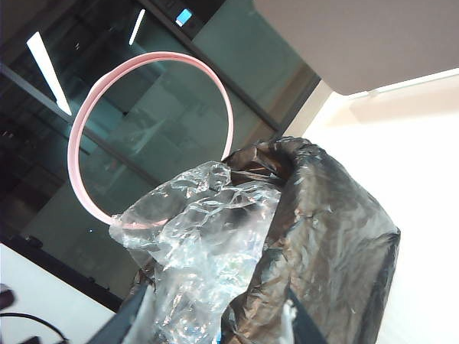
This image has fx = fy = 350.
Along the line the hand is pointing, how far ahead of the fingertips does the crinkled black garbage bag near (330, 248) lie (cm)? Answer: Looking down the gripper's axis, the fingertips are behind the crinkled black garbage bag near (330, 248) by 8.5 centimetres.
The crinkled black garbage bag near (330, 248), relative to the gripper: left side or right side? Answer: To line up with the crinkled black garbage bag near (330, 248), the gripper must shift right.
